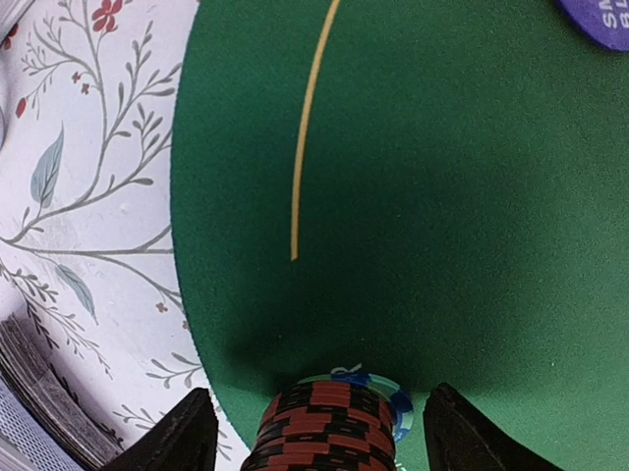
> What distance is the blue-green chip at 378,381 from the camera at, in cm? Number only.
9.6
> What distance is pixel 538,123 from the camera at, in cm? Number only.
7.5
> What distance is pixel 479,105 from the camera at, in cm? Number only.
7.5
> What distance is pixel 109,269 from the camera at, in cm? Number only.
9.8
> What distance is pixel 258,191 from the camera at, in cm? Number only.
8.6
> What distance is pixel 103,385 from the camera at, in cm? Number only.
11.4
